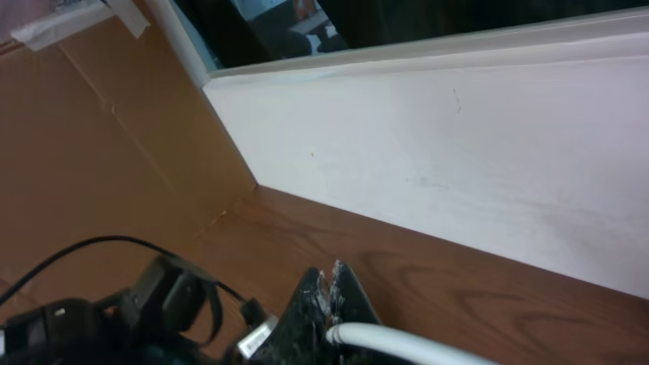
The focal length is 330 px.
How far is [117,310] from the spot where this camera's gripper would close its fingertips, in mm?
327

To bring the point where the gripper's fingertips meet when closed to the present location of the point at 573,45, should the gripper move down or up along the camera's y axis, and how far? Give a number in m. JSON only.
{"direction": "up", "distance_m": 0.172}

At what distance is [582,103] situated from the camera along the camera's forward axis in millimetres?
351

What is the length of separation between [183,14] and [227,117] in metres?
0.278

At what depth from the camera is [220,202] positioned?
1.006 metres

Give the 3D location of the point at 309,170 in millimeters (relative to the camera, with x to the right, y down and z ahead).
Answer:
(-29, -26, 820)

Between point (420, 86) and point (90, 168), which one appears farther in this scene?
point (90, 168)

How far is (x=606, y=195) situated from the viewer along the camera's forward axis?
39.4cm

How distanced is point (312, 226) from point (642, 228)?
0.602 meters

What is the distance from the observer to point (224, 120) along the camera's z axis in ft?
3.120

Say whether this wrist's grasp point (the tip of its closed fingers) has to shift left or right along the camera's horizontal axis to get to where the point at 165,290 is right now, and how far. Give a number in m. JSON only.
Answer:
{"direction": "left", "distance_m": 0.155}

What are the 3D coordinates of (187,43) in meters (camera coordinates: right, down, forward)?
(-0.353, -0.363, 0.859)

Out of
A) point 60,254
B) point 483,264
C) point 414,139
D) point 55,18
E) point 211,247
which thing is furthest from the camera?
point 211,247

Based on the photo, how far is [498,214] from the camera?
521 mm

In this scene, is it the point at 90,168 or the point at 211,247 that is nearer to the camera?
the point at 90,168

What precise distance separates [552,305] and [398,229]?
303mm

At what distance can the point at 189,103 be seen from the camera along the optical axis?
2.941 feet

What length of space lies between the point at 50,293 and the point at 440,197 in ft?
2.878

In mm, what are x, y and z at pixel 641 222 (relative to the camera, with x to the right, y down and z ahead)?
(382, 49, 390)

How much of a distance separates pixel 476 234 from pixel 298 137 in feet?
1.375

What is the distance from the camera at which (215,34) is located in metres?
0.826

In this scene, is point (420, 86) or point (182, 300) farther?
point (420, 86)

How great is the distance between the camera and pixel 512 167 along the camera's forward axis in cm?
45.2

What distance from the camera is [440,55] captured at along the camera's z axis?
42.6cm

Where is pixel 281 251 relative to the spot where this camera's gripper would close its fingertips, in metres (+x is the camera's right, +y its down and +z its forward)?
(-0.097, 0.137, 0.704)

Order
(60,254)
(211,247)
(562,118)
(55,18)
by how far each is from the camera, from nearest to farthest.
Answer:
(562,118)
(55,18)
(60,254)
(211,247)

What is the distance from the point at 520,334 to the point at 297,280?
1.364 ft
